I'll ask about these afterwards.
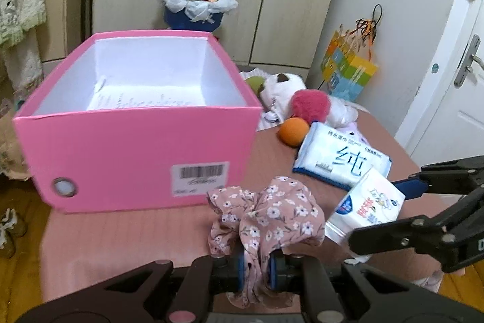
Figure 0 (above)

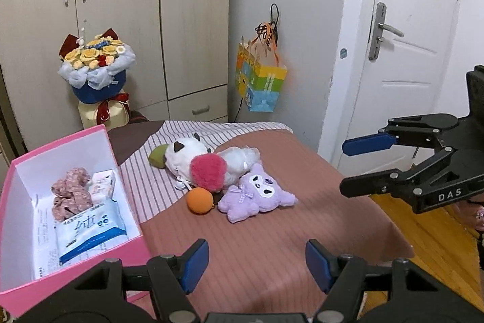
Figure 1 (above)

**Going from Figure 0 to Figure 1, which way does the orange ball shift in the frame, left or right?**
left

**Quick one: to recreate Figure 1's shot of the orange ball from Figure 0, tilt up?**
yes

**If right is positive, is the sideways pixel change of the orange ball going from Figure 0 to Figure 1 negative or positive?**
negative

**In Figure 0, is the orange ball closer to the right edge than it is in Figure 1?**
yes

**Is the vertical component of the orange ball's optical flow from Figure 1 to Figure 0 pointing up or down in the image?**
up

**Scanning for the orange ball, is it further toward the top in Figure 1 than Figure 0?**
no

